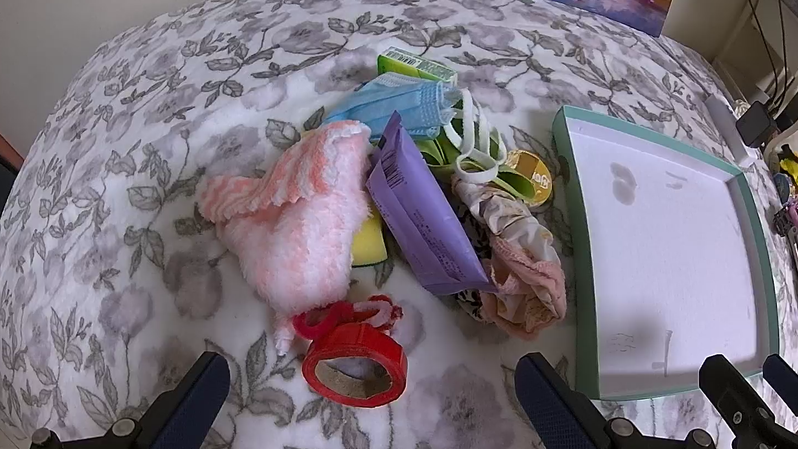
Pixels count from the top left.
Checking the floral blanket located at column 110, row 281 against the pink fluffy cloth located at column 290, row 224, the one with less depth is the pink fluffy cloth.
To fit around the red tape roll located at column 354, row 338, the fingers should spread 57 millimetres.
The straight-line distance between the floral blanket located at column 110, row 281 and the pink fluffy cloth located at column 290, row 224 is 209 millimetres.
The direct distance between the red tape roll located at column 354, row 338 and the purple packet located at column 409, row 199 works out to 77 millimetres.
